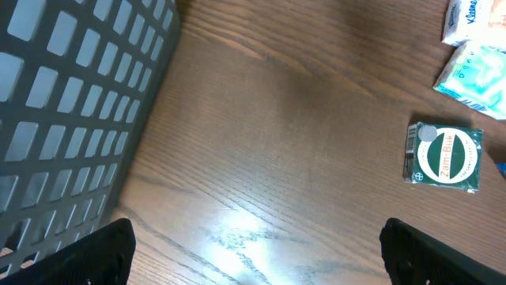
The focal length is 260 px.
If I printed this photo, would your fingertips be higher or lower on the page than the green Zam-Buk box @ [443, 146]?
The fingertips are lower in the photo.

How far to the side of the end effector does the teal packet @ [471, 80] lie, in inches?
8.5 in to the right, roughly.

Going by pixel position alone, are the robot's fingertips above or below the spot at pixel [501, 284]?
The robot's fingertips appear above the spot at pixel [501, 284] in the frame.

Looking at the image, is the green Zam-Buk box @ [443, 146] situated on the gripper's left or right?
Looks like right.

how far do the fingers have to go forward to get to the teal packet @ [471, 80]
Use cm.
Roughly 18.4 cm ahead of the tips.

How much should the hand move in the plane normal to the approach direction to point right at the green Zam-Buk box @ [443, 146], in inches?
To center the green Zam-Buk box @ [443, 146] on the tool axis, the gripper moves 7.5 in to the right and 1.7 in down.

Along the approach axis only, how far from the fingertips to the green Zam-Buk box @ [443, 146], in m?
The green Zam-Buk box @ [443, 146] is 0.158 m ahead.

